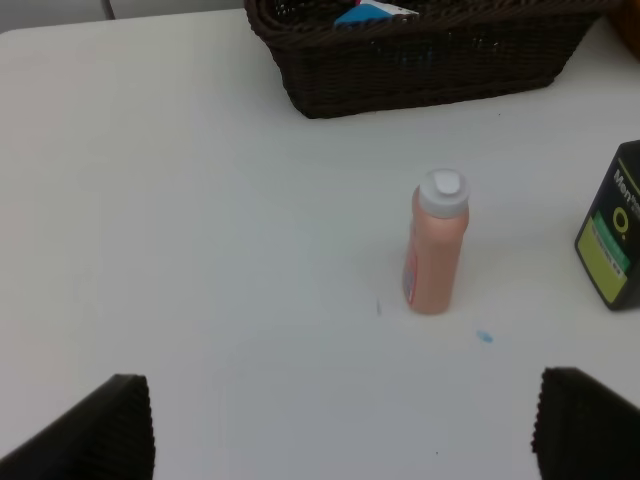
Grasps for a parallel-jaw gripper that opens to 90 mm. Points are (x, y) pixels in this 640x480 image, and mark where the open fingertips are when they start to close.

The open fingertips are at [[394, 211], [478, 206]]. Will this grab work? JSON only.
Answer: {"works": true}

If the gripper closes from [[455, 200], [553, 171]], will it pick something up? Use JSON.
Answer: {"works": false, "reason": "finger_hits_object"}

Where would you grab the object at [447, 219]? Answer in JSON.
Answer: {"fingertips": [[385, 220], [492, 216]]}

